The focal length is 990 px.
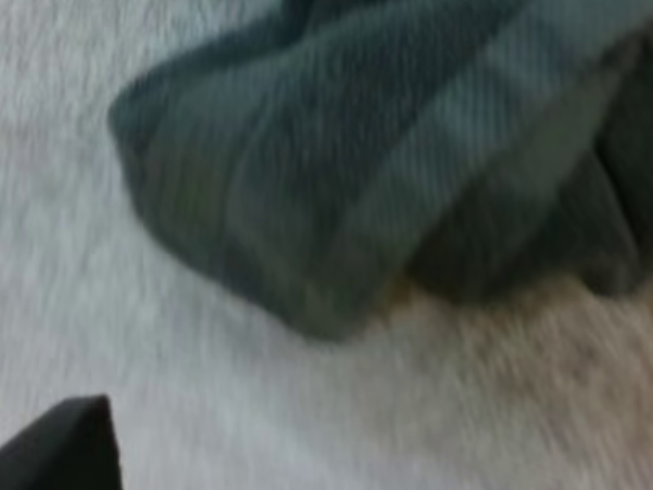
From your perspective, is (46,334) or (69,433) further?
(46,334)

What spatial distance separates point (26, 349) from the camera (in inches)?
13.58

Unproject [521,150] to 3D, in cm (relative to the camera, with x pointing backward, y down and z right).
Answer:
(-25.7, -2.5, 5.1)

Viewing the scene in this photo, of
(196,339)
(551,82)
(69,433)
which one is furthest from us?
(196,339)

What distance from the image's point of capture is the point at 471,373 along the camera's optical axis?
314mm

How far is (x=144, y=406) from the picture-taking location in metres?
0.339

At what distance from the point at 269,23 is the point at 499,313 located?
119mm

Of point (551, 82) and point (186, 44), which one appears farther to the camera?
point (186, 44)

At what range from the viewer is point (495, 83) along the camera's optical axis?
0.789 feet

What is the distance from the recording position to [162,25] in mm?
340

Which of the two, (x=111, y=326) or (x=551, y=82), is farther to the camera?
(x=111, y=326)

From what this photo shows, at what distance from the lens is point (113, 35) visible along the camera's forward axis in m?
0.343

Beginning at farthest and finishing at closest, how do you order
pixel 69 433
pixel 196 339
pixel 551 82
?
pixel 196 339
pixel 551 82
pixel 69 433

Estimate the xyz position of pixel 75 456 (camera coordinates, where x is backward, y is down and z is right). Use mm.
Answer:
(-98, 21, -24)

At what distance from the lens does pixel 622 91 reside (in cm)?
27.9

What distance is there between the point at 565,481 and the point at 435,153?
12.6 cm

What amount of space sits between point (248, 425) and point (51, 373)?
0.231 ft

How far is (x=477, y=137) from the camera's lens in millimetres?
240

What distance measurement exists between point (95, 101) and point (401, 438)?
0.505 ft

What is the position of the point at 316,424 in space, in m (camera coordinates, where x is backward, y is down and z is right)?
(-0.330, 0.060, -0.003)

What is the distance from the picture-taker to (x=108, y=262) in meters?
0.342

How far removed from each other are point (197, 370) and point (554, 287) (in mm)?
122

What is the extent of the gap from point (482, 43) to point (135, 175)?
10.6 centimetres
